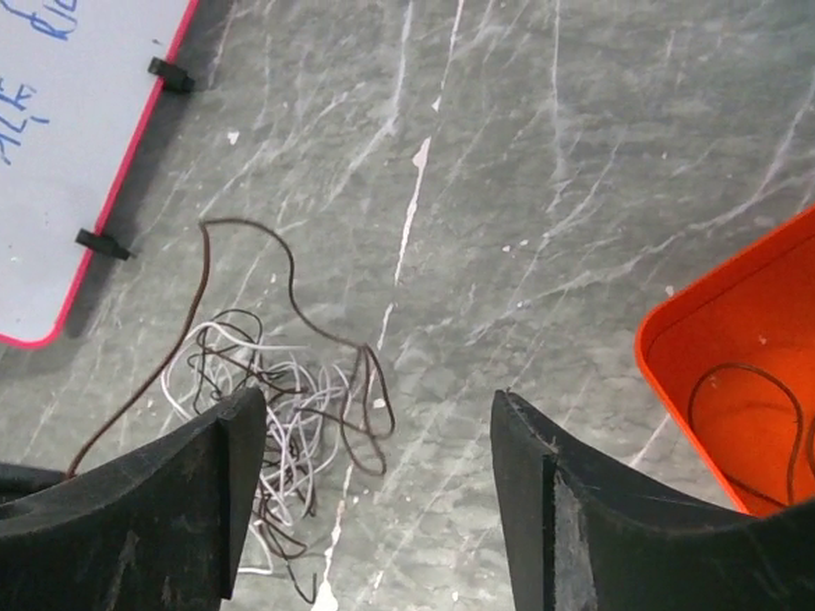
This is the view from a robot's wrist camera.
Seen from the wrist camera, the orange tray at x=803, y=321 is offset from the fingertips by 8 in right.
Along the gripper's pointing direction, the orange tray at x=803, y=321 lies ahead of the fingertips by 4 in.
